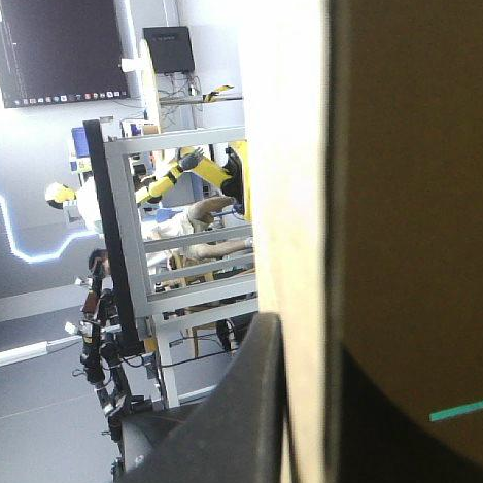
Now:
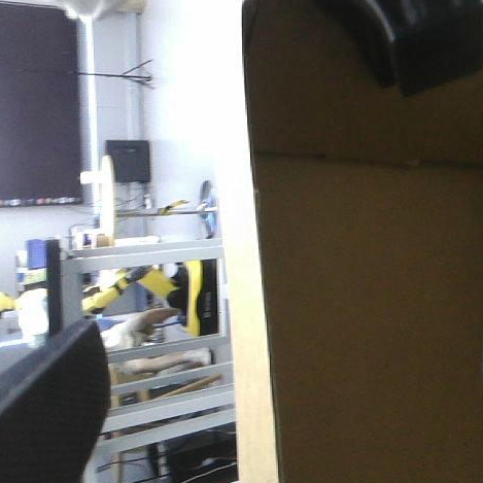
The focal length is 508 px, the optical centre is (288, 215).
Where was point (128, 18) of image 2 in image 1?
out of view
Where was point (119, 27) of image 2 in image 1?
out of view
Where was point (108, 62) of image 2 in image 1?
out of view
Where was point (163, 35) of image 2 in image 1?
out of view
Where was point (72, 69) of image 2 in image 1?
out of view
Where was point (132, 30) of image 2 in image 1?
out of view
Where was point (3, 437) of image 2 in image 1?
on the gripper
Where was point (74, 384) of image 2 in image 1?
on the gripper
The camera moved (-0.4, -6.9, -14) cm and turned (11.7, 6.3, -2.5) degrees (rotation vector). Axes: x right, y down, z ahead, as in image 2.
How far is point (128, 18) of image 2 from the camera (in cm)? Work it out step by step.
Match in image 1: out of view, so can't triangulate
Depth by eye ≈ 380.2 cm
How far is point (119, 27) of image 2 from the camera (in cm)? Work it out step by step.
Match in image 1: out of view, so can't triangulate
Depth by eye ≈ 377.5 cm
